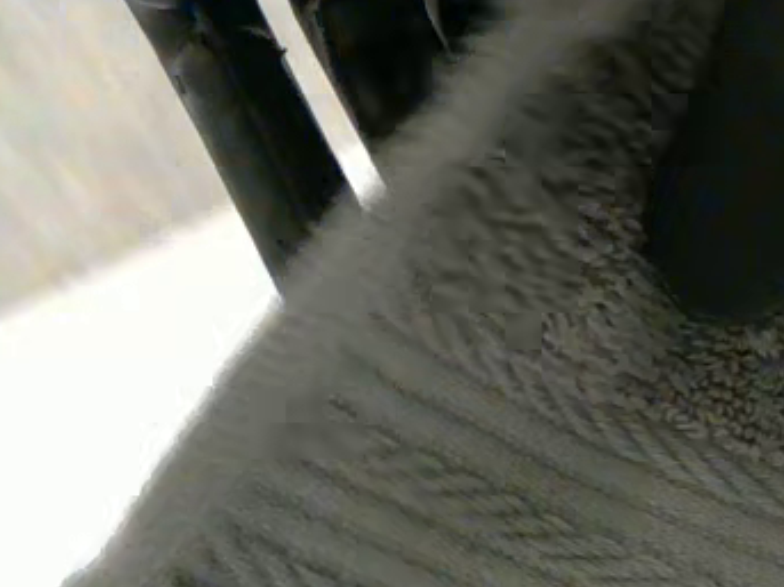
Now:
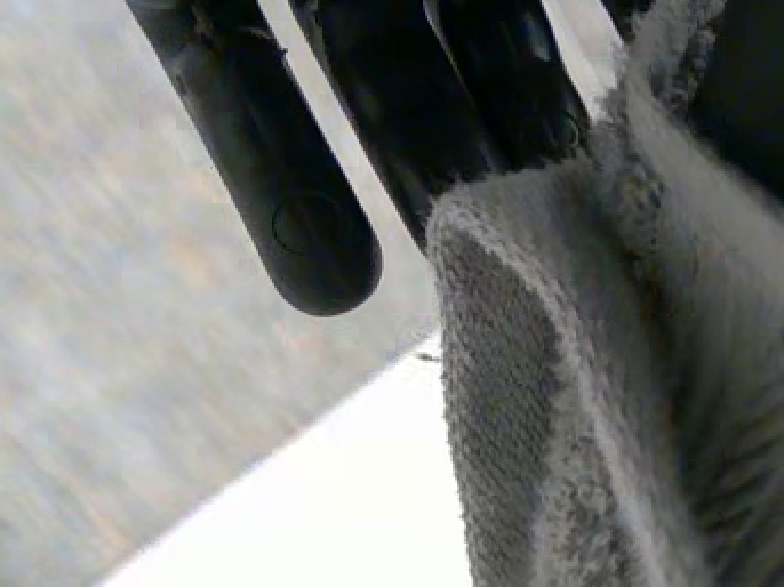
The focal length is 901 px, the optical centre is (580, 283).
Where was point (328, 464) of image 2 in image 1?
[80, 313]
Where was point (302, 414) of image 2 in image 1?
[72, 262]
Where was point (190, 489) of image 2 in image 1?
out of view
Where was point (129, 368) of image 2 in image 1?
out of view
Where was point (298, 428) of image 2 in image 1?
[65, 277]
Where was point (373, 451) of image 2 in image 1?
[130, 302]
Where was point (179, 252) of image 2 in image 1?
out of view
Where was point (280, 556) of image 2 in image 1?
out of view
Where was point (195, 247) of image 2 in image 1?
out of view
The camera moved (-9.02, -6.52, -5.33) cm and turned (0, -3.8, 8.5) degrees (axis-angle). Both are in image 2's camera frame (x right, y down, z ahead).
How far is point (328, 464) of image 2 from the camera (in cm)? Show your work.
In image 1: (80, 313)
Lens distortion: small
Corrected for the turn = (80, 313) rotated by (0, 3.8, -8.5) degrees = (165, 379)
Disparity in x = 165 - 328 = -163 px
Pixels from centre = 165 - 580 = -415 px
Depth = (focal length * move right - pixels from centre * move ahead) / disparity = (901 * (-9.02) - (-415) * (-5.33)) / (-163) = (-8127.02 - 2211.95) / (-163) = -10338.97 / (-163) = 63.4 cm
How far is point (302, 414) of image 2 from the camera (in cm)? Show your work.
In image 1: (72, 262)
Lens distortion: small
Corrected for the turn = (72, 262) rotated by (0, 3.8, -8.5) degrees = (150, 331)
Disparity in x = 150 - 302 = -152 px
Pixels from centre = 150 - 580 = -430 px
Depth = (focal length * move right - pixels from centre * move ahead) / disparity = (901 * (-9.02) - (-430) * (-5.33)) / (-152) = (-8127.02 - 2291.9) / (-152) = -10418.92 / (-152) = 68.5 cm
